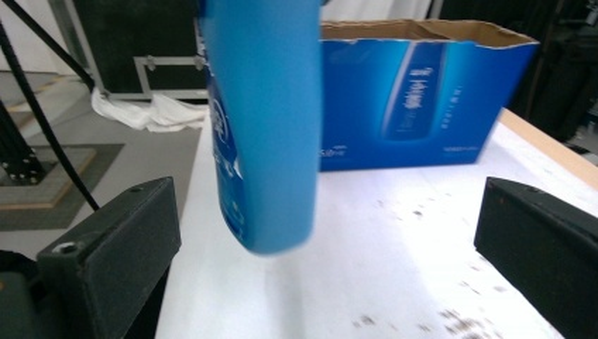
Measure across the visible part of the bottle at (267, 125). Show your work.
Physical span: about 4.1 cm
Endpoints: (213, 127), (320, 125)
Span in the image = sqrt((320 - 213)^2 + (127 - 125)^2) = 107 px
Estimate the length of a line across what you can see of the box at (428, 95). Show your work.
Physical span: about 18.6 cm
Endpoints: (428, 20), (428, 164)
Span in the image = 164 - 20 = 144 px
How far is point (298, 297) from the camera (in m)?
0.26
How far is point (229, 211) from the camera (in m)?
0.13
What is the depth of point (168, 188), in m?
0.09
